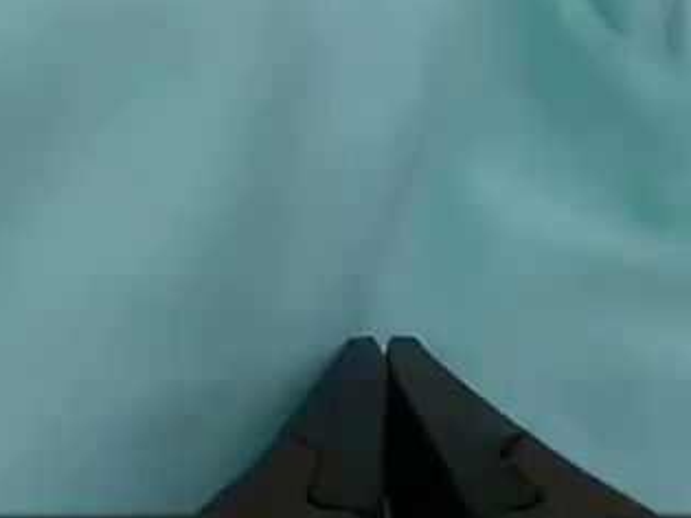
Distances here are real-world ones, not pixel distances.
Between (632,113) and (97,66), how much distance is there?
5.58 inches

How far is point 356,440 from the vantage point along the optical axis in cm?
7.2

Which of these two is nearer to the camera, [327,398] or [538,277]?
[327,398]

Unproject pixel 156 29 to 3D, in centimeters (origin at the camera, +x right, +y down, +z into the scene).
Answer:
(-4.1, -4.9, 15.1)

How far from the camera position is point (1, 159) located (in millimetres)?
141

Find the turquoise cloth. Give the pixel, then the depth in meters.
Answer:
(156, 141), 0.147 meters

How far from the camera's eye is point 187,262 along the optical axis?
0.473ft

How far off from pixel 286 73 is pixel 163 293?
5.5 centimetres

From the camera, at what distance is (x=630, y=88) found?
7.93 inches

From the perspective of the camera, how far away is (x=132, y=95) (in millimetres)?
148

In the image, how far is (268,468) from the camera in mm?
66

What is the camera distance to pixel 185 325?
0.142 m

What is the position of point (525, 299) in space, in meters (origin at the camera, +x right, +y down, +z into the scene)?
(0.043, 0.010, 0.173)

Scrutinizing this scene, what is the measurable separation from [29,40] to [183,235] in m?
0.052

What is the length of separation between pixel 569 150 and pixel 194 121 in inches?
3.93

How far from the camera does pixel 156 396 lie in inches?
5.44

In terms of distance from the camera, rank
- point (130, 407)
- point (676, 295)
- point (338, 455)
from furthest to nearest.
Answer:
point (676, 295) > point (130, 407) > point (338, 455)

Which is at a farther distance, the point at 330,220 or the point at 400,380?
the point at 330,220
